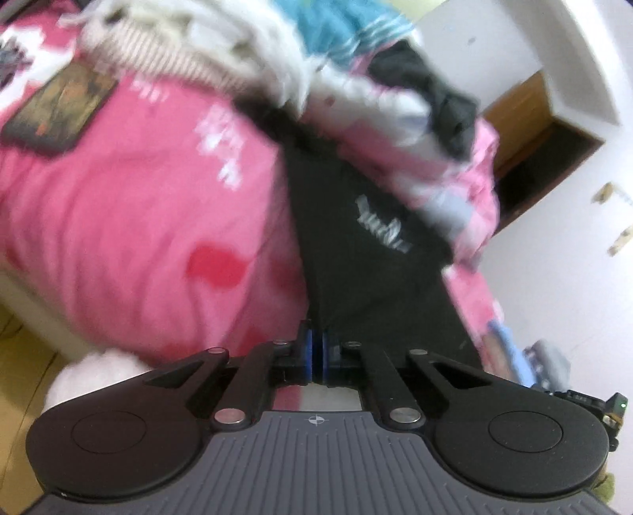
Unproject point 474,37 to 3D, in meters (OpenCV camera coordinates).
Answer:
(1.368, -1.960, 1.770)

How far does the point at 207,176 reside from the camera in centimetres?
25.9

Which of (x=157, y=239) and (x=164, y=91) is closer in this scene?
(x=157, y=239)

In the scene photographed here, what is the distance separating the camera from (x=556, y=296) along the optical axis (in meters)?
1.380

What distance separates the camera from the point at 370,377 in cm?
7.9

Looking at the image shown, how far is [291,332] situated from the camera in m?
0.229

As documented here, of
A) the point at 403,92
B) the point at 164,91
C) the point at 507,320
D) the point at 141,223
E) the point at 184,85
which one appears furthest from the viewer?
the point at 507,320

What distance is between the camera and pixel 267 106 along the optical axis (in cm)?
42.2

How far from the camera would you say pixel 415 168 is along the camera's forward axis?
0.667 meters

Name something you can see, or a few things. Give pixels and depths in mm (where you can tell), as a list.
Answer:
- black garment [356,238]
- pink bed [139,218]: 183 mm

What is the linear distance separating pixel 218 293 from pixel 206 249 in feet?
0.118

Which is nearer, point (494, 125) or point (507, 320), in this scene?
point (507, 320)

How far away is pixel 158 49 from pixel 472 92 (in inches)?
107.91

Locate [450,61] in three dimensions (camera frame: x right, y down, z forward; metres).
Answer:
(1.160, -1.736, 1.974)

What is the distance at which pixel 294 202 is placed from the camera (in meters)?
0.336

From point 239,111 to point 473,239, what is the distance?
0.655 meters

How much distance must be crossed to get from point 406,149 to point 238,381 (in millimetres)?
646

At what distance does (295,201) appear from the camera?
33.8 cm
